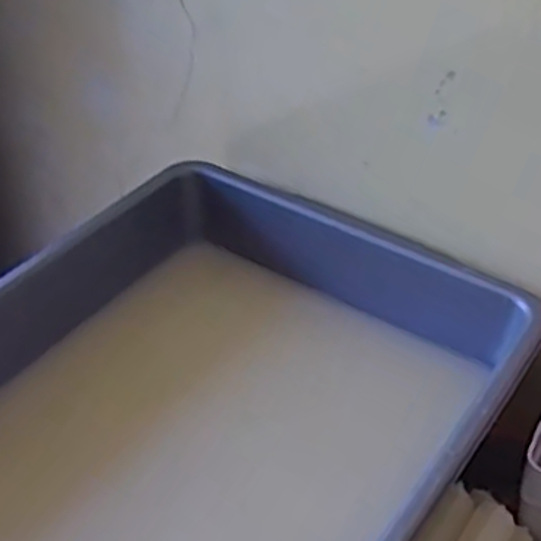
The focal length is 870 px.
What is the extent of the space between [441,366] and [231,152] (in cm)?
23.3

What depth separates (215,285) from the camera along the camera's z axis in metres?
0.649

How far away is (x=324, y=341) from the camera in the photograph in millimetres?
661

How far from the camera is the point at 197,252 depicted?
2.159 feet

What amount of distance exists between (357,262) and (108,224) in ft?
0.601

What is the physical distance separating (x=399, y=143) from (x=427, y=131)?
2.7cm

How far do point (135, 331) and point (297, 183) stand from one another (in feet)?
0.535

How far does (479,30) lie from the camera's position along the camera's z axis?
1.581 ft

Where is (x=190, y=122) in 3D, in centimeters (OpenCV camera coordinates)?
(-6.2, -11.5, 68.0)

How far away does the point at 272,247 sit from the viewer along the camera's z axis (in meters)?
0.650

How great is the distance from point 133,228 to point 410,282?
0.686 feet

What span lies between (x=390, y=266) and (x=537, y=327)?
0.149 meters

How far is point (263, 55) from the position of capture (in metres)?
0.600

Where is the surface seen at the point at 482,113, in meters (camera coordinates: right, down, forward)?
(0.130, -0.096, 0.528)

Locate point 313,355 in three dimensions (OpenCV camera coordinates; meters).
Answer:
(0.033, 0.064, 0.655)

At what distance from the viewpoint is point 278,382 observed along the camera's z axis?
2.123 feet

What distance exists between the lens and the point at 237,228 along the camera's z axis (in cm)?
66.1

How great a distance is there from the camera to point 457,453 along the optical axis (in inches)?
17.89
